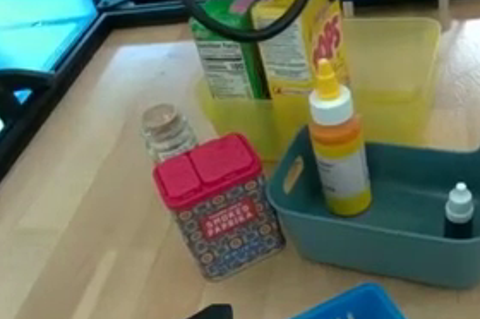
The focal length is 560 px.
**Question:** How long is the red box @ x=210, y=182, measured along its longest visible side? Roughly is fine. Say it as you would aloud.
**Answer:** Nine centimetres

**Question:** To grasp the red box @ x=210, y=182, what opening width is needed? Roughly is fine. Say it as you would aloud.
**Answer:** Six centimetres

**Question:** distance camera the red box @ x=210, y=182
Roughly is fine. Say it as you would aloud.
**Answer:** Thirty-four centimetres

